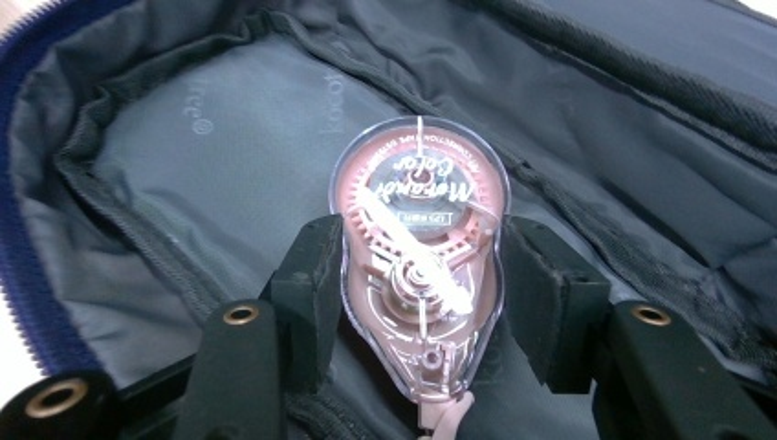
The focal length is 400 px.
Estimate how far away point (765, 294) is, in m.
0.10
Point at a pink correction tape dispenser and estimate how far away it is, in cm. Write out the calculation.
Position in the image: (418, 191)
Opposite edges: (419, 118), (419, 404)
Size in the image = 404 − 118 = 286 px
True size ≈ 6.8 cm
Depth = focal length × true size / size in the image = 400 × 6.8 / 286 = 9.5 cm
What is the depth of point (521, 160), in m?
0.13
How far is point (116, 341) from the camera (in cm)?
8.4
